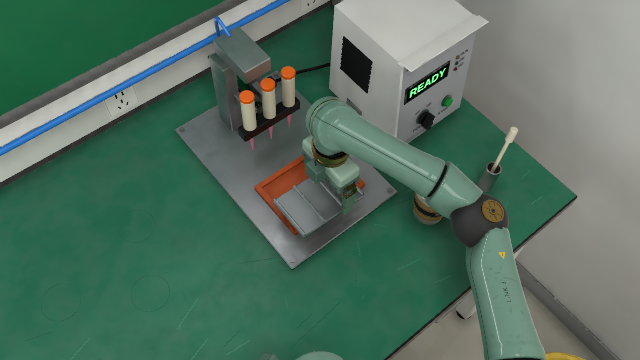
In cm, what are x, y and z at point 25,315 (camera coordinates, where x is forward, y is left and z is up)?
(112.2, 54.1, -24.9)

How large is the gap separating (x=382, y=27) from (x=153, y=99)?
1.869 feet

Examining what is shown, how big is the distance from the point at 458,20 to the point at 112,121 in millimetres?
779

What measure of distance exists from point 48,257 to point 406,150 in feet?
2.365

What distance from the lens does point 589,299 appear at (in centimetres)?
180.1

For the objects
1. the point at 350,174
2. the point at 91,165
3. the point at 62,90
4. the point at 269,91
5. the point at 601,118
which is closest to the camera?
the point at 350,174

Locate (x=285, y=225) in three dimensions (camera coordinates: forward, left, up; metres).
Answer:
(1.221, 0.069, -0.091)

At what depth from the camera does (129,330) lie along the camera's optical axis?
1.113 metres

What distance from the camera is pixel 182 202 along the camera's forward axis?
49.36 inches

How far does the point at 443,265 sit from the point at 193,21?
0.735 m

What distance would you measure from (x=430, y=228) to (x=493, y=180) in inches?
6.41

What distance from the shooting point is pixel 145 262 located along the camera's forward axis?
1.183 metres

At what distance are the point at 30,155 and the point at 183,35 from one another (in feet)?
1.282

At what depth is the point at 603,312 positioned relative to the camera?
1781mm

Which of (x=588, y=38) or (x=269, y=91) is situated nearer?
(x=269, y=91)

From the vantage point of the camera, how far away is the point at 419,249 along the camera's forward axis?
121.5 cm

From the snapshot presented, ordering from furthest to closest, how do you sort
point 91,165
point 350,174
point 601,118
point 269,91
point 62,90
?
point 601,118, point 91,165, point 62,90, point 269,91, point 350,174

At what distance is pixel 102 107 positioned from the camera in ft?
4.046

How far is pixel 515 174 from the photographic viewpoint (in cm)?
131.4

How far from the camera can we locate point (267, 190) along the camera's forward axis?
1254mm

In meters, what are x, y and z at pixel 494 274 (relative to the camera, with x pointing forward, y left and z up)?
(0.932, -0.266, -0.144)

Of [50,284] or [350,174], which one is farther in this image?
[50,284]

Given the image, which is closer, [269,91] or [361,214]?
[269,91]
